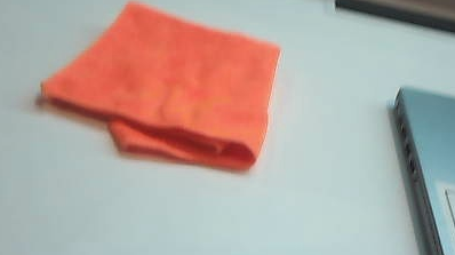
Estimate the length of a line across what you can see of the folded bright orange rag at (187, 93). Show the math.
True size ≈ 16.3 cm
Opposite edges: (74, 60), (268, 118)
Size in pixels = √((268 − 74)² + (118 − 60)²) = 202 px
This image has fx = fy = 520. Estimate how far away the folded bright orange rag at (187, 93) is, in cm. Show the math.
Depth = focal length × true size / size in pixels = 520 × 16.3 / 202 = 42.0 cm
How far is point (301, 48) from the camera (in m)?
0.557
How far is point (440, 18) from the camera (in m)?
0.718
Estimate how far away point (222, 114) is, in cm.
40.3
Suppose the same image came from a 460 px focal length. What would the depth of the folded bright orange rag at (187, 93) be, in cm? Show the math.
Depth = focal length × true size / size in pixels = 460 × 16.3 / 202 = 37.1 cm
